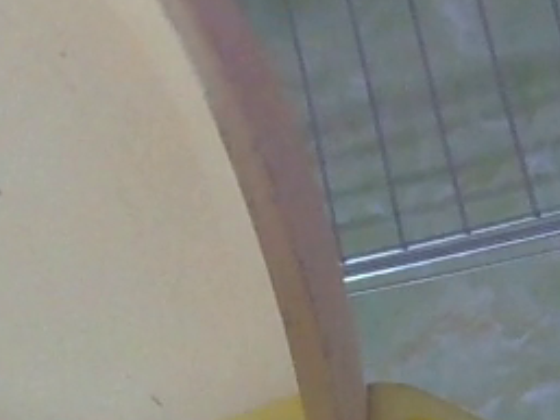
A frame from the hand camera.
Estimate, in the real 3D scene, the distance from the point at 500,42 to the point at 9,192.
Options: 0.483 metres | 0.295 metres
0.295 metres
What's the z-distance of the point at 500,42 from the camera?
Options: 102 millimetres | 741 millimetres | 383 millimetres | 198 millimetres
383 millimetres
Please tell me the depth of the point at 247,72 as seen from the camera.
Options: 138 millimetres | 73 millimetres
73 millimetres
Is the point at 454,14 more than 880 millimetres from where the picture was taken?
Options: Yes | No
No
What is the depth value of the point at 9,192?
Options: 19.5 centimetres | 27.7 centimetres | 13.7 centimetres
13.7 centimetres
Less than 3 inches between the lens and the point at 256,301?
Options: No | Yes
No
